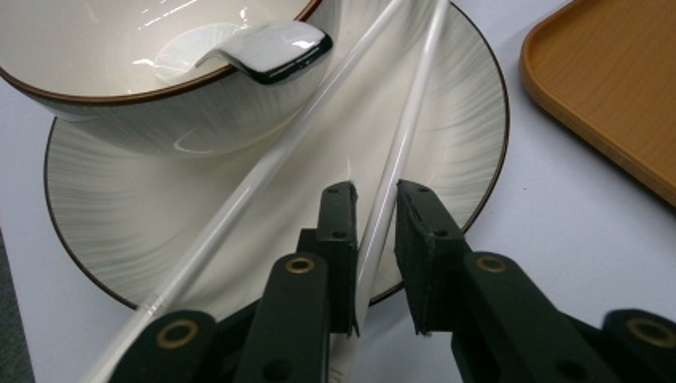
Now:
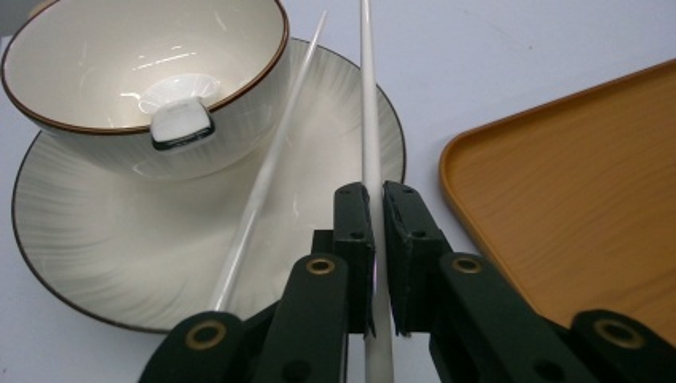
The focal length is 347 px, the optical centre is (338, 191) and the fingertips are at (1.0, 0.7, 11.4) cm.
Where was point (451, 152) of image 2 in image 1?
[534, 43]
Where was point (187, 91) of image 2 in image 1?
[207, 47]
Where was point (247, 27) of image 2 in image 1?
out of view
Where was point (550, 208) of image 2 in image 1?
[665, 81]
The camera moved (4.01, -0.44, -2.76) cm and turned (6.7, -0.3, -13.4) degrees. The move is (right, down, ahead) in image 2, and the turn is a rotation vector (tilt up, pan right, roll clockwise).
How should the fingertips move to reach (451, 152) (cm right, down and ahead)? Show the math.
In image 1: (534, 43)
Lens distortion: small
Without the rotation = (534, 43) rotated by (-6.7, 0.3, 13.4) degrees = (553, 135)
Disparity in x = 553 - 451 = 102 px
Pixels from centre = 553 - 338 = 215 px
Depth = (focal length × move right - pixels from centre × move ahead) / disparity = (347 × 4.01 - 215 × (-2.76)) / 102 = (1391.47 - (-593.4)) / 102 = 1984.87 / 102 = 19.5 cm
Right of the camera = (x - centre x) × depth / focal length = (451 - 338) × 19.5 / 347 = 6.4 cm
Down from the camera = (y - centre y) × depth / focal length = (152 - 191) × 19.5 / 347 = -2.2 cm
Offset = (right, down, depth) - fingertips = (6.4, -2.2, 19.5) - (1.0, 0.7, 11.4) = (5.4, -2.9, 8.1) cm
Between the fingers? no
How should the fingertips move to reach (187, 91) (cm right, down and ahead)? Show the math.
In image 1: (207, 47)
Lens distortion: small
Without the rotation = (207, 47) rotated by (-6.7, 0.3, 13.4) degrees = (245, 68)
Disparity in x = 245 - 187 = 58 px
Pixels from centre = 245 - 338 = -93 px
Depth = (focal length × move right - pixels from centre × move ahead) / disparity = (347 × 4.01 - (-93) × (-2.76)) / 58 = (1391.47 - 256.68) / 58 = 1134.79 / 58 = 19.6 cm
Right of the camera = (x - centre x) × depth / focal length = (187 - 338) × 19.6 / 347 = -8.5 cm
Down from the camera = (y - centre y) × depth / focal length = (91 - 191) × 19.6 / 347 = -5.6 cm
Offset = (right, down, depth) - fingertips = (-8.5, -5.6, 19.6) - (1.0, 0.7, 11.4) = (-9.5, -6.3, 8.2) cm
Between the fingers? no
